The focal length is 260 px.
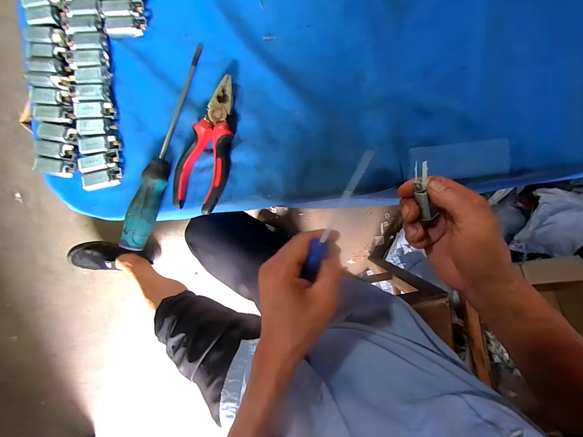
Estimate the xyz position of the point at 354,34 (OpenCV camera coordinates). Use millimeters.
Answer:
(75, -216, 299)

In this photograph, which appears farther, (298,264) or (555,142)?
(555,142)

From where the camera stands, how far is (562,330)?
0.760 feet

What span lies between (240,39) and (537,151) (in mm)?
371

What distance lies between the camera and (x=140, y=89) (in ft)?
1.018

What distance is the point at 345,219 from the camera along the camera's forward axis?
0.924m

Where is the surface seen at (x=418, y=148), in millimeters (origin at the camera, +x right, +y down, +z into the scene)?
(150, -82, 300)

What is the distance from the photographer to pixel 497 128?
293 mm

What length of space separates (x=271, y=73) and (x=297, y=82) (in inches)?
1.33

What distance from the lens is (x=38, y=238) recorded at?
963mm

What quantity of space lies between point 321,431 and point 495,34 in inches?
18.89

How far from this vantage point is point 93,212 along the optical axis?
31.4cm

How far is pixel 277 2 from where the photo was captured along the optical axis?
1.001 ft

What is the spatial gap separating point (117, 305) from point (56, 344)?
0.283 m

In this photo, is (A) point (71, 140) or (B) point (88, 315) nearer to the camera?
(A) point (71, 140)

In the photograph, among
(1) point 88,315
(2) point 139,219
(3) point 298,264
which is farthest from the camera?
(1) point 88,315

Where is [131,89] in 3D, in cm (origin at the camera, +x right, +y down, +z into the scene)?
(-19.5, -15.7, 31.1)

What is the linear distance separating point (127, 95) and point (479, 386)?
532mm

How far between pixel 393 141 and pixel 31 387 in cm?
155.6

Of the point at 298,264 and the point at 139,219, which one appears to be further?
the point at 139,219

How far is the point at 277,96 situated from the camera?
0.997ft

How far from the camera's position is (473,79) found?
0.976ft

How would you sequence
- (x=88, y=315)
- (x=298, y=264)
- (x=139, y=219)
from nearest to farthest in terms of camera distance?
1. (x=298, y=264)
2. (x=139, y=219)
3. (x=88, y=315)
